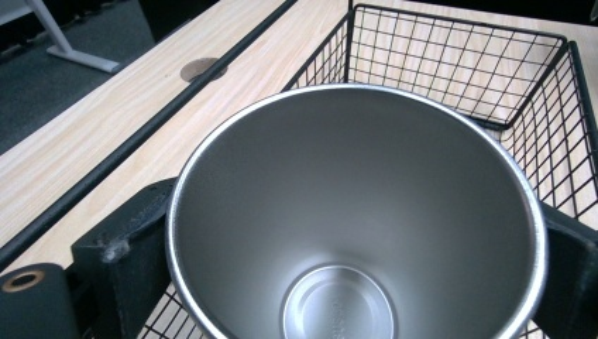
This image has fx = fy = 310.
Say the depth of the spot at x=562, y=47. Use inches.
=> Around 8 inches.
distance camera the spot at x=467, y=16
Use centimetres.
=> Roughly 39 centimetres.
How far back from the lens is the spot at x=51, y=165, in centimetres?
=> It's 24 centimetres away.
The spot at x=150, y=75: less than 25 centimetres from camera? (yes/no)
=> no
